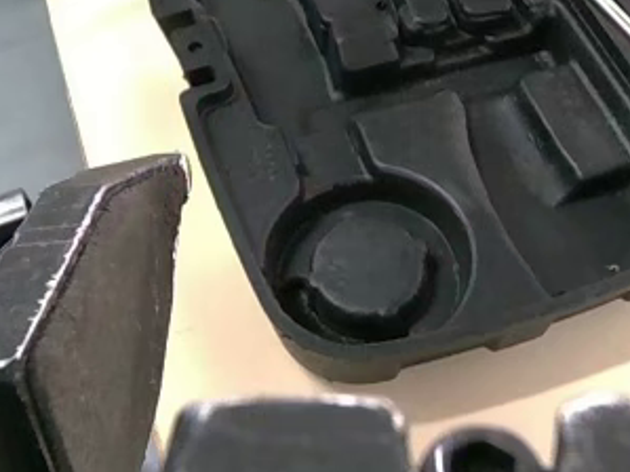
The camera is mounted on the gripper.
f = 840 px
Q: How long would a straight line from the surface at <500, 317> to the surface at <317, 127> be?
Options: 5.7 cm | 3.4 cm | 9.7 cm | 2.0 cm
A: 9.7 cm
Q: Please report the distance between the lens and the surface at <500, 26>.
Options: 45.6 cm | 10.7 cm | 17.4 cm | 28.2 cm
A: 28.2 cm
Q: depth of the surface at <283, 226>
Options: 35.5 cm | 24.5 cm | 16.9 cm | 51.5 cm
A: 24.5 cm
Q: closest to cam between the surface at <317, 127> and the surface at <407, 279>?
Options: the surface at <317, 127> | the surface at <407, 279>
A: the surface at <407, 279>
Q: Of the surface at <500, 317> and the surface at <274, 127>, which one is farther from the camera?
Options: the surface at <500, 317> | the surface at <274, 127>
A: the surface at <274, 127>
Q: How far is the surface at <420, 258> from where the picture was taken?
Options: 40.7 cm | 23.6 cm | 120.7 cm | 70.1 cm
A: 23.6 cm
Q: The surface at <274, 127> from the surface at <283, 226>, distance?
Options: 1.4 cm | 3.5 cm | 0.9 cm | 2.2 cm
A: 3.5 cm
